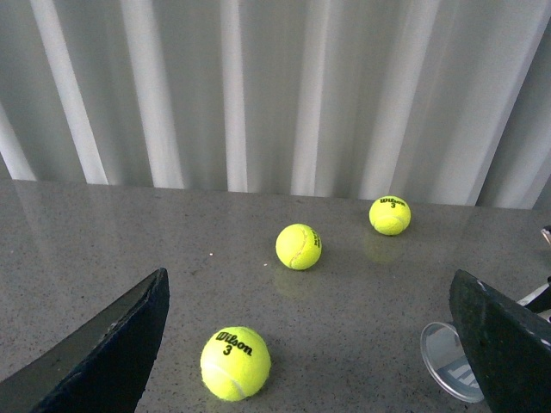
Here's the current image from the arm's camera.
| the Wilson ball @ [297, 243] width (real) | 6.6 centimeters |
